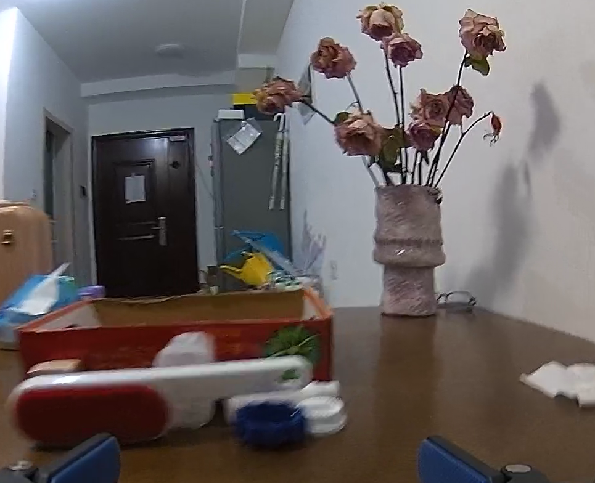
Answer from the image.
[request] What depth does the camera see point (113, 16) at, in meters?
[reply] 3.132 meters.
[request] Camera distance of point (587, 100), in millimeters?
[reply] 593 millimeters.
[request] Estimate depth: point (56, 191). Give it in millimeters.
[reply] 3949 millimeters.
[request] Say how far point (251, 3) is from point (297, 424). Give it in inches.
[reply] 128.1 inches.
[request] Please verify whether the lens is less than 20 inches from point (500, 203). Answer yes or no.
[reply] No.
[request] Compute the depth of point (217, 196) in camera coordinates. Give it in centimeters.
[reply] 331.8 centimeters.
